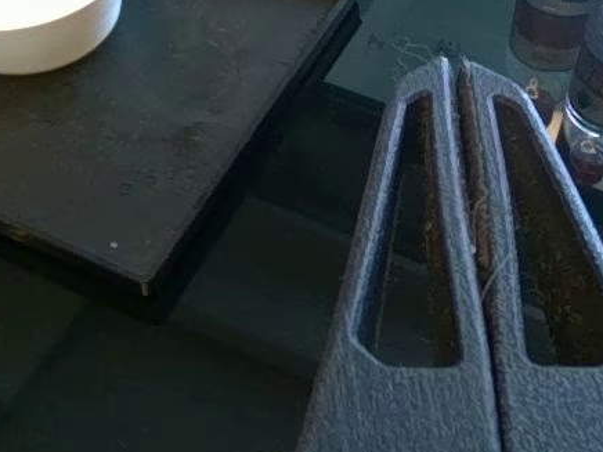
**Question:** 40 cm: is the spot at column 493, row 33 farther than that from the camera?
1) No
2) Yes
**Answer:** 2

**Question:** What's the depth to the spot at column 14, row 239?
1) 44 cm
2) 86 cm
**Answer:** 1

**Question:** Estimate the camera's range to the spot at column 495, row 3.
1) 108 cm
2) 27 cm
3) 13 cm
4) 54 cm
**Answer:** 4

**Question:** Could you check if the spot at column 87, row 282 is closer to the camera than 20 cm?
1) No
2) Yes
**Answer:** 1

